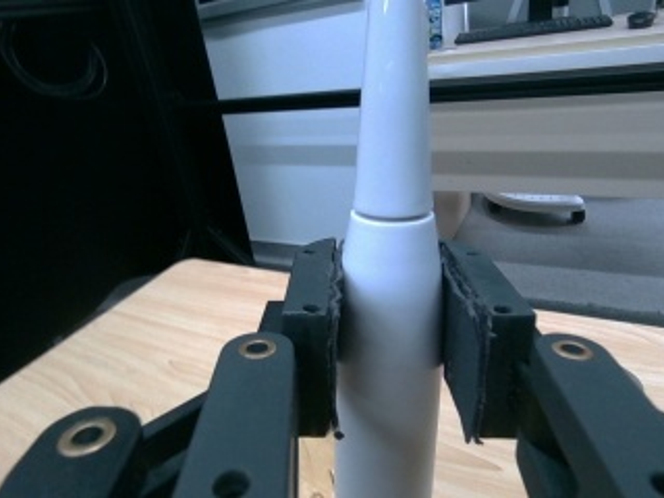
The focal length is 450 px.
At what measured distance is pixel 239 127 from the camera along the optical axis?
5.338 feet

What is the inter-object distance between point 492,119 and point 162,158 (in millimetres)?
1024

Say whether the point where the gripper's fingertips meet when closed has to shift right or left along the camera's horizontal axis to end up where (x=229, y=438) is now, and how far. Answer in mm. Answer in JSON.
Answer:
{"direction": "left", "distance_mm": 25}

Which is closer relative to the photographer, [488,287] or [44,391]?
[488,287]

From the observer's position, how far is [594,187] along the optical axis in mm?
1203

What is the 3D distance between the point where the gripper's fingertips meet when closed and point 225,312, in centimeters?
44.4

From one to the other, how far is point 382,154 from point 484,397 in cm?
4.7

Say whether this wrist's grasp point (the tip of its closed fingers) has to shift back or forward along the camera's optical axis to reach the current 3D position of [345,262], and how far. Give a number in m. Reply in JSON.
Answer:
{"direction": "back", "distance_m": 0.019}

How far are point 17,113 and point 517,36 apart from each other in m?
1.428

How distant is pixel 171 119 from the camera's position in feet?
4.621

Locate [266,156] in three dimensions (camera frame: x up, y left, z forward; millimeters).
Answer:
(332, 232, 1631)

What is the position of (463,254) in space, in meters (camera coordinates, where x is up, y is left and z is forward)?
(-0.001, -0.029, 0.098)

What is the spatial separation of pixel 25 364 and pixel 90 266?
1.042 feet

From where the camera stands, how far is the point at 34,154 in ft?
4.010

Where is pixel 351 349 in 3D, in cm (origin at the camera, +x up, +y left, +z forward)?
(-2.1, -0.4, 9.4)

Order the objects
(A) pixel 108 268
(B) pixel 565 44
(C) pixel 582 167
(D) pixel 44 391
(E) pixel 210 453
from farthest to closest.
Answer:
(A) pixel 108 268
(C) pixel 582 167
(B) pixel 565 44
(D) pixel 44 391
(E) pixel 210 453

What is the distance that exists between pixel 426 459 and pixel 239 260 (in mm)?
1535

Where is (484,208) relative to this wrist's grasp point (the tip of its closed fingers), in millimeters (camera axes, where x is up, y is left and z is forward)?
(182, -647, 1812)

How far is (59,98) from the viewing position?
1.256m

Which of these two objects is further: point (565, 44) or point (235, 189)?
point (235, 189)

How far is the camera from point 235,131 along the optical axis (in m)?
1.643

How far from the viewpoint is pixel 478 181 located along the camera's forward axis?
135.5 centimetres

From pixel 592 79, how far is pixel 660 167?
44.0cm

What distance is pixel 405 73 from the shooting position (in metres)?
0.081

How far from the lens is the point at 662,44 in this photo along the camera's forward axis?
0.915m

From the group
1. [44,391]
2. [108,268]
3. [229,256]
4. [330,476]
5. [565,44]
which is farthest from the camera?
[229,256]
